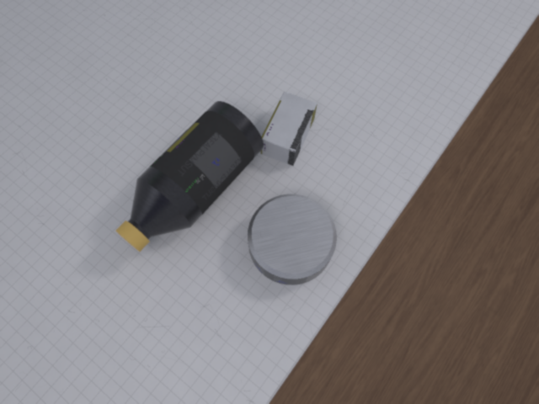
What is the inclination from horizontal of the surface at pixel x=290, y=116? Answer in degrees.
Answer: 0
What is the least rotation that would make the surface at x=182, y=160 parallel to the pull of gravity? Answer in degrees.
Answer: 88
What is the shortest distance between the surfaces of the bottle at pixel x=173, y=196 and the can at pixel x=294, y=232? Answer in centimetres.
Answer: 3.9
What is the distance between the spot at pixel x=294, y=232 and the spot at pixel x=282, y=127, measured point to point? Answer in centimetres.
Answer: 11.8
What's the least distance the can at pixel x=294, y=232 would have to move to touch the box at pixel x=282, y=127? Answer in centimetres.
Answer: 4.7
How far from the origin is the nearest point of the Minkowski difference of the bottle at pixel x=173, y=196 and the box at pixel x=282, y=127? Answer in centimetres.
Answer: 0.4
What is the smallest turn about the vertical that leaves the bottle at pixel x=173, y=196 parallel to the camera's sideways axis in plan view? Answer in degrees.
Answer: 52
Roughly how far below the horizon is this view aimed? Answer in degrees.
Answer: 67
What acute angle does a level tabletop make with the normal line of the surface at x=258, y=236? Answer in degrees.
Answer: 90
